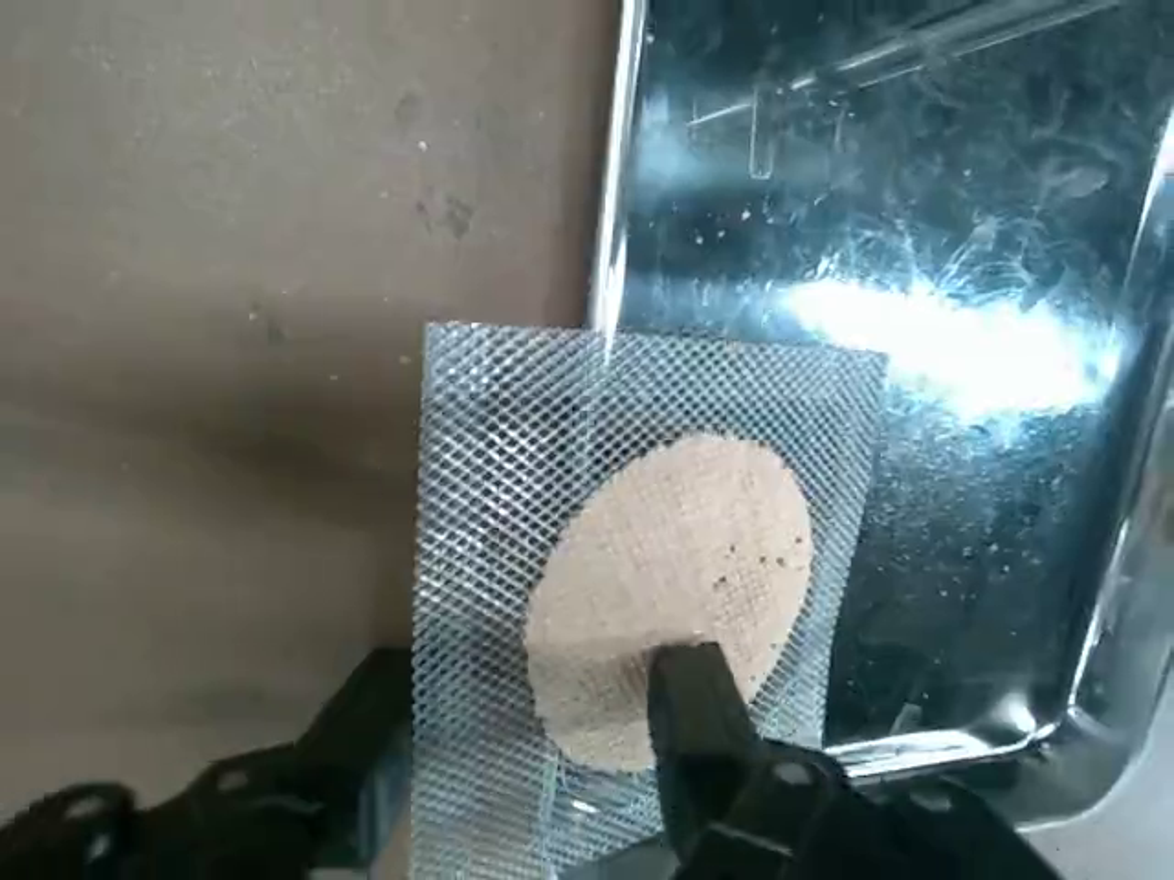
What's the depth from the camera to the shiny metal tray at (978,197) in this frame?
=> 18.2 centimetres
